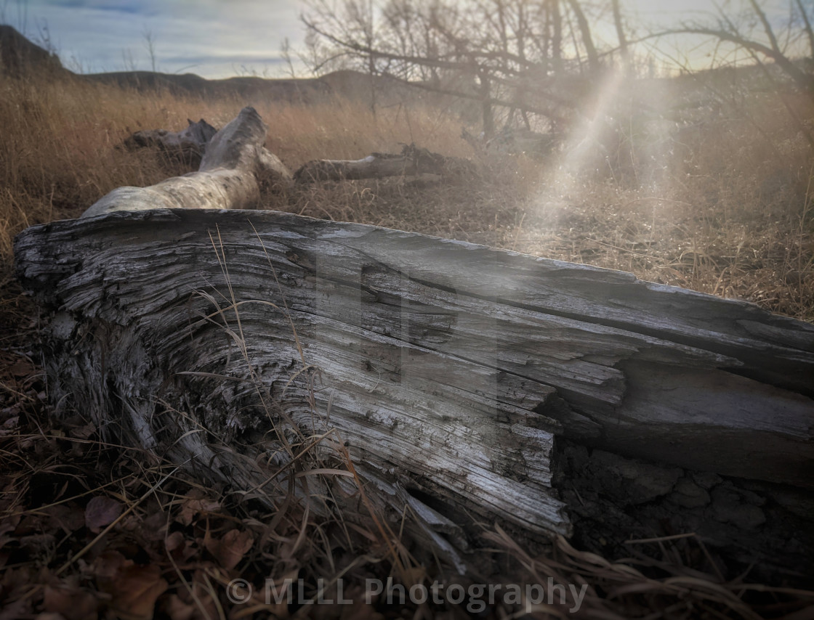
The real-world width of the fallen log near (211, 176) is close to forty-one centimetres.
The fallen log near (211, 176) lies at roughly two hundred ninety centimetres from the camera.
